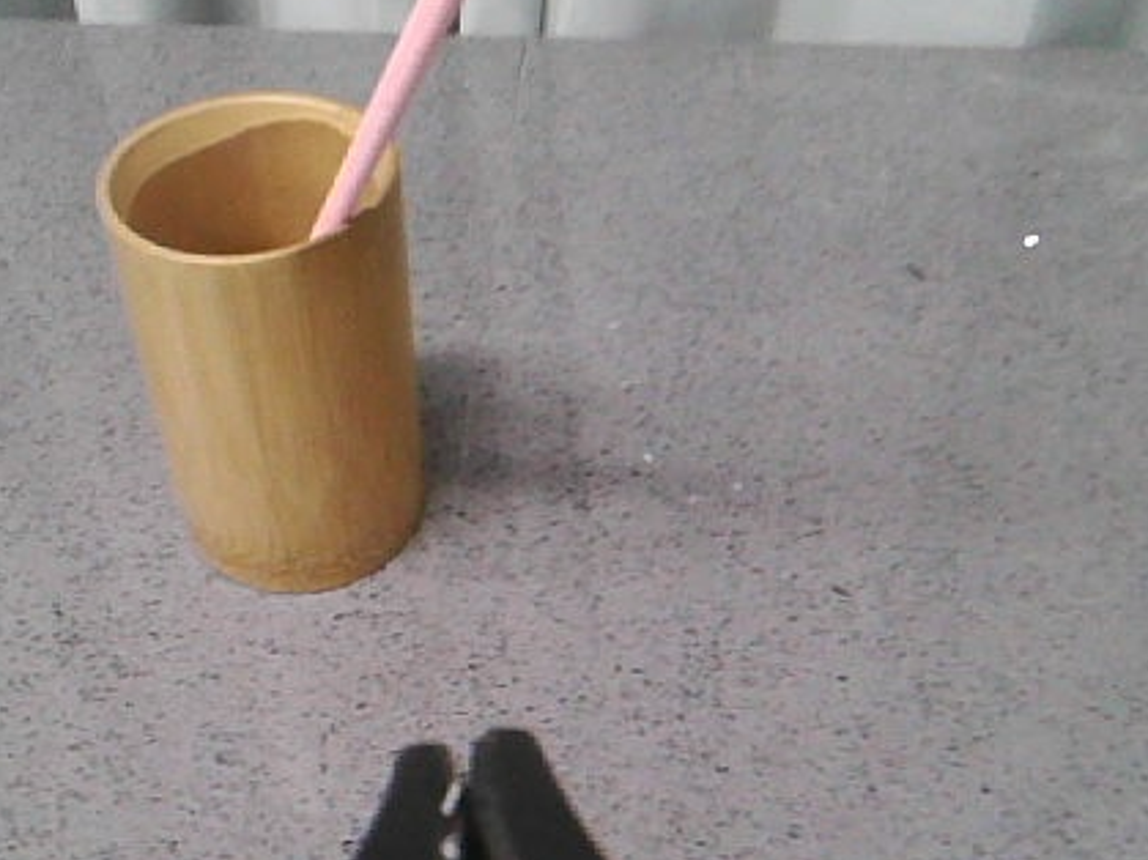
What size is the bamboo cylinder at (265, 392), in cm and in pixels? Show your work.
True size ≈ 14.8 cm
Edge pixels: (241, 94), (282, 591)
Size in pixels = √((282 − 241)² + (591 − 94)²) = 499 px
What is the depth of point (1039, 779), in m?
0.369
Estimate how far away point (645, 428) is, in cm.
47.2
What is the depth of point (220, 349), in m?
0.347
